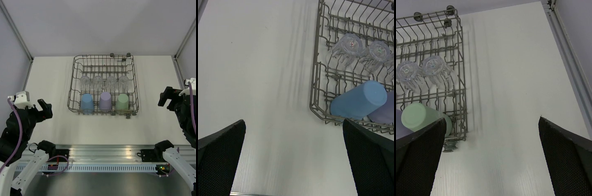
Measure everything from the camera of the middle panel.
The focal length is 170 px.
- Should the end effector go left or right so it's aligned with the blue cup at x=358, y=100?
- Right
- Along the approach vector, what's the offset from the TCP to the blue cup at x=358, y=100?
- ~14.8 centimetres
